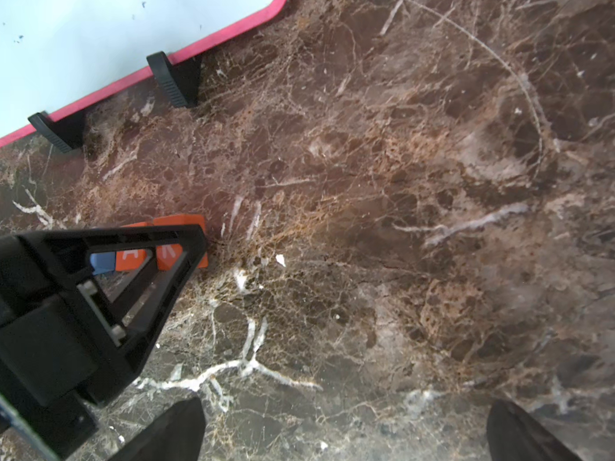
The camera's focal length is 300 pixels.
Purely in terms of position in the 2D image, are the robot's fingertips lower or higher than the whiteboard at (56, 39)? Lower
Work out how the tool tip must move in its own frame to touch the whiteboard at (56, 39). 0.197 metres to the left, 0.117 metres up and 0.175 metres forward
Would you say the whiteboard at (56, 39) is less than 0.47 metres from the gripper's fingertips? Yes
